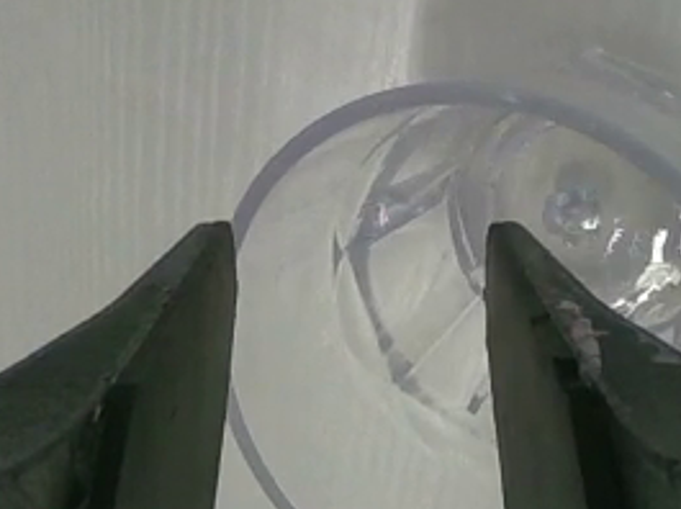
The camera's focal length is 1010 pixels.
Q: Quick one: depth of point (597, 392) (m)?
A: 0.087 m
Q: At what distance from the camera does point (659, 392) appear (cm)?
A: 8.7 cm
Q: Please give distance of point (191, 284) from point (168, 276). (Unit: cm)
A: 0.5 cm
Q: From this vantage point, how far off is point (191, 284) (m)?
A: 0.118 m
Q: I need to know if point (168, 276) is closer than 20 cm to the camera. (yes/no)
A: yes
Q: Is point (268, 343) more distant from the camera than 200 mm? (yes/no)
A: yes
